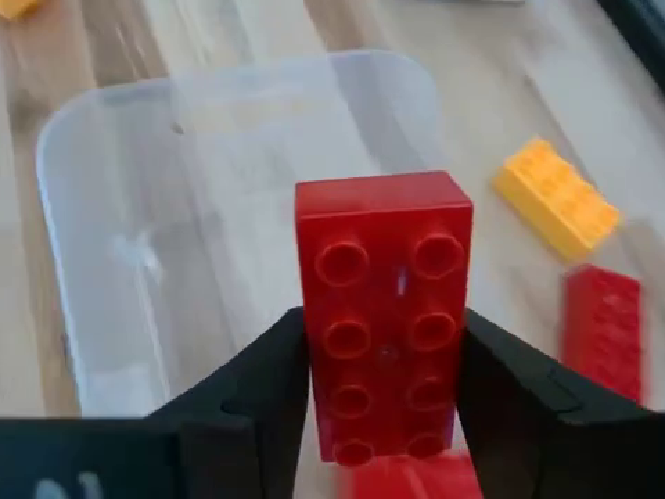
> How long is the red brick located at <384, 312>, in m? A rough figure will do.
0.06 metres
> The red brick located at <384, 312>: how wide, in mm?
31 millimetres
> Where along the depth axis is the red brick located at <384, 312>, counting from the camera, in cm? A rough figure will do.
9 centimetres
